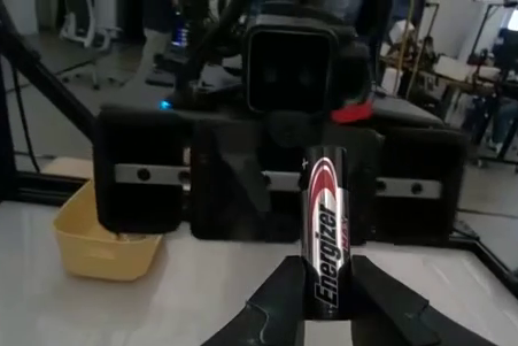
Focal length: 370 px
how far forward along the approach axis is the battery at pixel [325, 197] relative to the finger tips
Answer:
7 mm
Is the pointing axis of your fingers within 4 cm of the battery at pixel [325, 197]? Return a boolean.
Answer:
True
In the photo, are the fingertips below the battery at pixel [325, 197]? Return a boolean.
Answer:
True
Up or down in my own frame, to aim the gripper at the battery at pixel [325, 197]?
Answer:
Up
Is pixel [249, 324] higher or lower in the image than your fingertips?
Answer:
Lower
